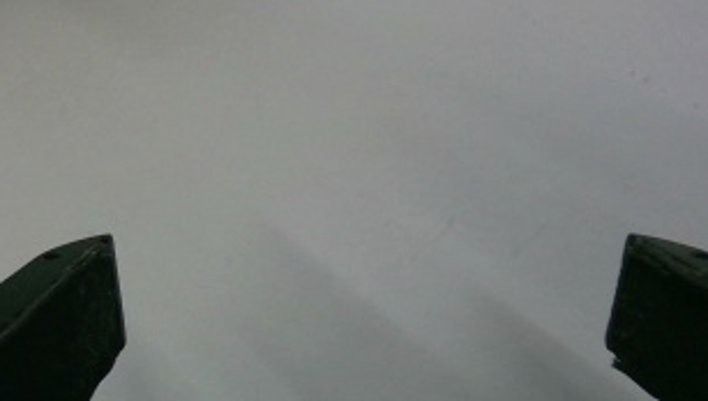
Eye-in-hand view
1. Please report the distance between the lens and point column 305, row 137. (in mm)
161 millimetres.
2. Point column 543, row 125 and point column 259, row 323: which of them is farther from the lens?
Point column 543, row 125.
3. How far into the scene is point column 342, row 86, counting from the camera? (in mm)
172 millimetres.
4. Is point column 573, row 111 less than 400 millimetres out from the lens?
Yes.
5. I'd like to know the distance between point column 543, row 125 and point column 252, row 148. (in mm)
91 millimetres.
